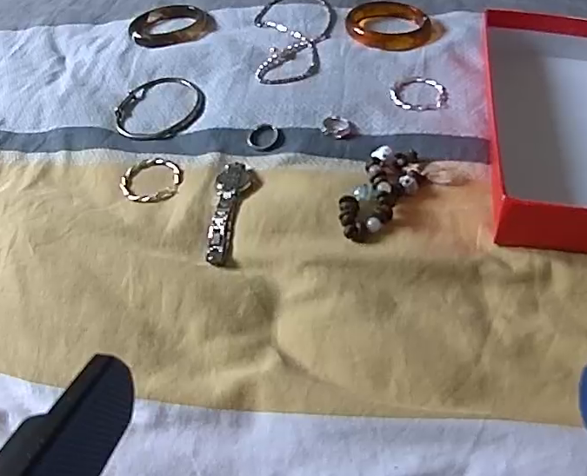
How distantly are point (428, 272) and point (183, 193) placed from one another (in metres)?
0.156

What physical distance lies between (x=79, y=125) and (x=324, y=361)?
27.6 centimetres

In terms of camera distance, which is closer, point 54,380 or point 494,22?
point 54,380

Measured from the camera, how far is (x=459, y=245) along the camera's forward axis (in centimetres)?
28.3

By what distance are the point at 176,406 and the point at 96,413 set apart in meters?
0.152

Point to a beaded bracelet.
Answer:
(381, 195)

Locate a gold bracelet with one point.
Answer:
(150, 180)

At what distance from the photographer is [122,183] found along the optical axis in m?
0.342

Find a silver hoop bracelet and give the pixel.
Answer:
(158, 109)

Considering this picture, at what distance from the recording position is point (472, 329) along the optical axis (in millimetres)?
250

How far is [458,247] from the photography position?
11.11 inches

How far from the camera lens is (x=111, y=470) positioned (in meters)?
0.222

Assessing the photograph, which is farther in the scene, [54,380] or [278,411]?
[54,380]

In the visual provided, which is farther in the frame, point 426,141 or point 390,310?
point 426,141

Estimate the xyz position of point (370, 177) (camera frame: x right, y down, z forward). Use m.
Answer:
(0.046, -0.036, 0.318)

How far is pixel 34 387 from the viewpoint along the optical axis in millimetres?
254

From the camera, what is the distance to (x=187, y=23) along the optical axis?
1.566ft

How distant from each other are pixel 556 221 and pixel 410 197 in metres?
0.089

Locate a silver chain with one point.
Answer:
(290, 43)

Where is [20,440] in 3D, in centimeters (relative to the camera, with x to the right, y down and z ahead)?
(-4.7, 3.5, 7.8)

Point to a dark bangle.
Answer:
(173, 24)

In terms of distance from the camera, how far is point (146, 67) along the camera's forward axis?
17.08 inches

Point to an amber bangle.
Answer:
(391, 24)
